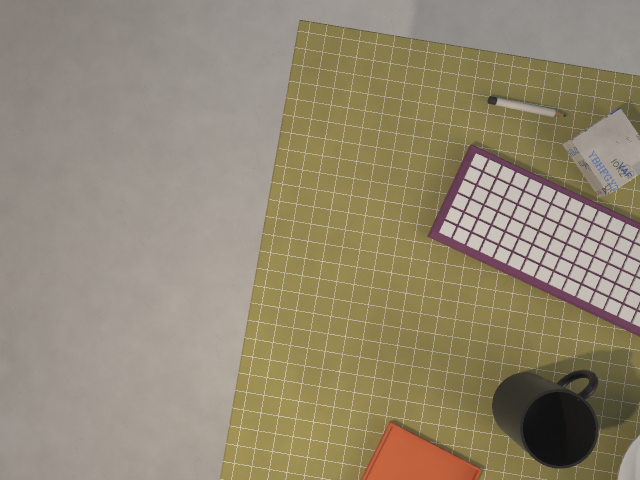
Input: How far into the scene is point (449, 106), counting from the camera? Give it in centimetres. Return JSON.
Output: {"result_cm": 75.9}
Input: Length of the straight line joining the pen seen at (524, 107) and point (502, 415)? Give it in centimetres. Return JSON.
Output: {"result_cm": 38.6}
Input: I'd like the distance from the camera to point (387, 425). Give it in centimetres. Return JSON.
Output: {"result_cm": 73.8}
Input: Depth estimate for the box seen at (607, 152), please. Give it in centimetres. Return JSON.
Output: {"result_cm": 72.7}
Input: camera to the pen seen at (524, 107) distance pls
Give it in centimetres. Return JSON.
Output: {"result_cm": 74.9}
